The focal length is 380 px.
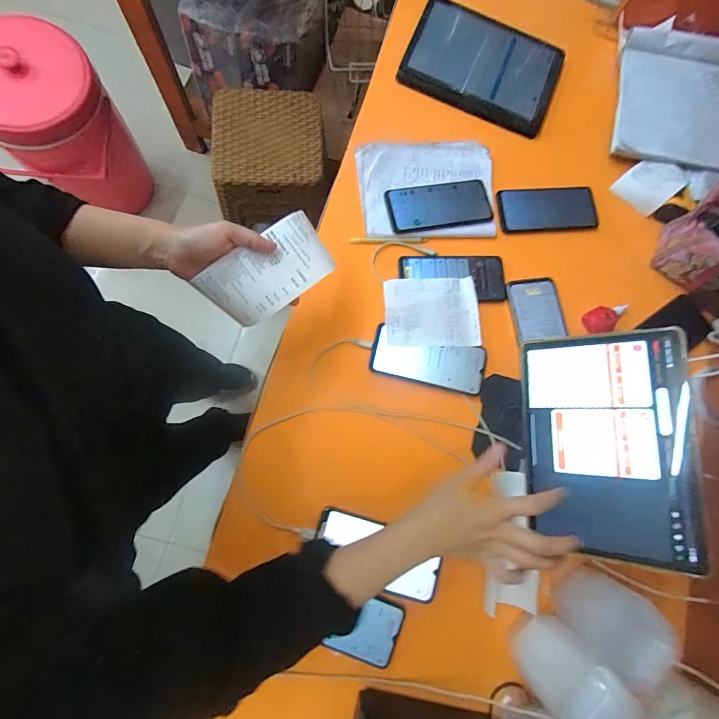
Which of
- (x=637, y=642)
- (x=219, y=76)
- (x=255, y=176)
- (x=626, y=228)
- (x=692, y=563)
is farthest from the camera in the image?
(x=219, y=76)

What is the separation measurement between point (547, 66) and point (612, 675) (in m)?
0.857

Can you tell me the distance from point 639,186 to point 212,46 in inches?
43.45

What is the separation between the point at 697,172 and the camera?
648 mm

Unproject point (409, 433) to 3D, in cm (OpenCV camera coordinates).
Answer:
(6.9, 10.3, 52.8)

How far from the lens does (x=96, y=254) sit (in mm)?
384

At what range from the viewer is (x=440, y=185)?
0.600 metres

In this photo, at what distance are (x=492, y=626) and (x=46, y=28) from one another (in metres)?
1.525

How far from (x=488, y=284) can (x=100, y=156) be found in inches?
47.23

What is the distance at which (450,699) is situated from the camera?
0.465 m

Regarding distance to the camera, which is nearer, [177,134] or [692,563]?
[692,563]

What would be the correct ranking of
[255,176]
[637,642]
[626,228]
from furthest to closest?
[255,176]
[626,228]
[637,642]

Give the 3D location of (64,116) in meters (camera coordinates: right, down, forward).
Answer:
(-0.803, -0.662, 1.034)

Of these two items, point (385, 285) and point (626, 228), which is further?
point (626, 228)

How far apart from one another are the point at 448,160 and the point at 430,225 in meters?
0.115

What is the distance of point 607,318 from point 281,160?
32.31 inches

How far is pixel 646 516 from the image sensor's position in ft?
1.328

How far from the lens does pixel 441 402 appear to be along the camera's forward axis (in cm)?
54.5

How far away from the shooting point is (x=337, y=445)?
0.522 m

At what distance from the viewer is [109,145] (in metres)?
1.101

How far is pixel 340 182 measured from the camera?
2.727 ft

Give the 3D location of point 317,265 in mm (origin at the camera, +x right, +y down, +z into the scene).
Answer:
(-48, -108, 436)

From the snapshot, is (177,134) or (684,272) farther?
(177,134)
